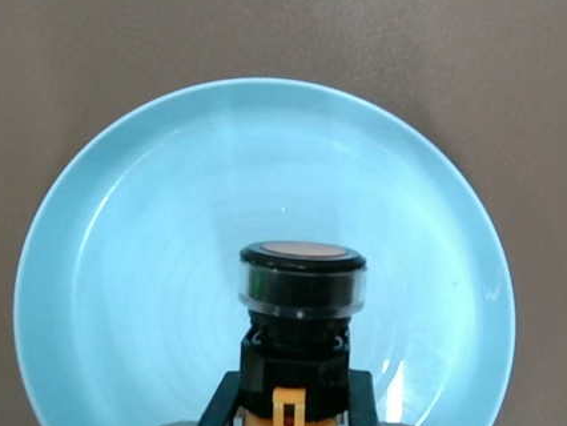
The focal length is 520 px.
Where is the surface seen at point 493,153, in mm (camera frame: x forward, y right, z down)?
(193, 81, -23)

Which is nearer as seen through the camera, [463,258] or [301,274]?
[301,274]

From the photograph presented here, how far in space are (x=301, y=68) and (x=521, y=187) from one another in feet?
0.316

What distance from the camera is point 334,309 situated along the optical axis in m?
0.130

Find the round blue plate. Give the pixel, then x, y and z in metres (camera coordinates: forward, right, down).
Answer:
(137,245), at (0.207, -0.056, 0.013)

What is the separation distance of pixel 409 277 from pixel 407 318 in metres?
0.017

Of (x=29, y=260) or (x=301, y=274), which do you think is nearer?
(x=301, y=274)

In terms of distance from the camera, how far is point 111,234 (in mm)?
206

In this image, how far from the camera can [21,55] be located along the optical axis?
0.676ft

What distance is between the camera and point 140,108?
7.17 inches

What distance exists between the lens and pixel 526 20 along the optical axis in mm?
185

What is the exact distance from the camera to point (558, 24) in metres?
0.185

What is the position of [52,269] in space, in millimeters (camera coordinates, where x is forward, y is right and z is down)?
(204, -88, 22)

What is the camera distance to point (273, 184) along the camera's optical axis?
0.649ft

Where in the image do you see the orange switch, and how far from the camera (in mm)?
(304, 285), 127 mm

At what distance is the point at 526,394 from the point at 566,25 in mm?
147

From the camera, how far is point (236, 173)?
0.651 feet

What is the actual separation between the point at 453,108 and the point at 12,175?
17.4 cm

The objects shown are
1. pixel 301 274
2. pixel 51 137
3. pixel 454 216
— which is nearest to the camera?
pixel 301 274
